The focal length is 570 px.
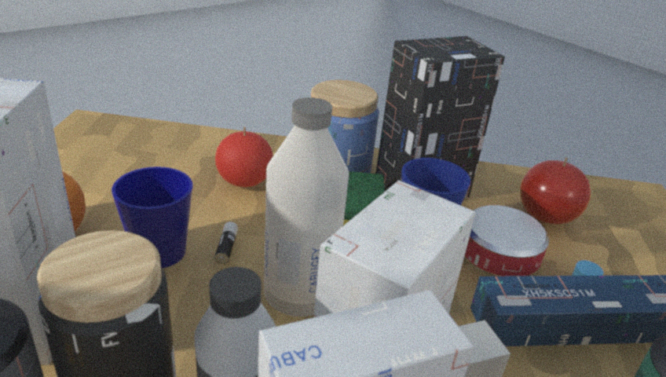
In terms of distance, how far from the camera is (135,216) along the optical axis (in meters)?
0.490

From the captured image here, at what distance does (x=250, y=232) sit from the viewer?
1.940 ft

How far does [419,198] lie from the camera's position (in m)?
0.380

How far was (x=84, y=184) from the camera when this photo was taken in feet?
2.097

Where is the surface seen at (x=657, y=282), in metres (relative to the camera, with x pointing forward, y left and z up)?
(0.516, -0.294, -0.085)

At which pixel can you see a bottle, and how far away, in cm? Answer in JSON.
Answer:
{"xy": [232, 325], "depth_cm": 32.8}

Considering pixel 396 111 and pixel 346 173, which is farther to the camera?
pixel 396 111

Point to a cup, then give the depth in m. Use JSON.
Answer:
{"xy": [158, 219], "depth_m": 0.494}

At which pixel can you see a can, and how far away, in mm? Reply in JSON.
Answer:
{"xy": [506, 242], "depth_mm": 555}

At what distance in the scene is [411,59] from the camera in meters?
0.579

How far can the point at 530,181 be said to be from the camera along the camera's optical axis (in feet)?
2.068

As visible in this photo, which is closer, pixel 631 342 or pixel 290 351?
pixel 290 351

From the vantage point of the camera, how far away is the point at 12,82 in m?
0.388

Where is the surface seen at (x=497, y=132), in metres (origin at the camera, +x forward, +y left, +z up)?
(2.406, -0.695, 0.237)

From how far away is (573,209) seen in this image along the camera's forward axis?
614 millimetres

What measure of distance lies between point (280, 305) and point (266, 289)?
0.067 ft

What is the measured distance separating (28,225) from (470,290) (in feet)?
1.248

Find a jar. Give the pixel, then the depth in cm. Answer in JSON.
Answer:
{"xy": [107, 308], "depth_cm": 29.2}

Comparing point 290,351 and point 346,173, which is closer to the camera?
point 290,351

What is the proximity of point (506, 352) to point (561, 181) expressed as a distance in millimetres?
248

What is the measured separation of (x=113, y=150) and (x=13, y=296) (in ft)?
1.117
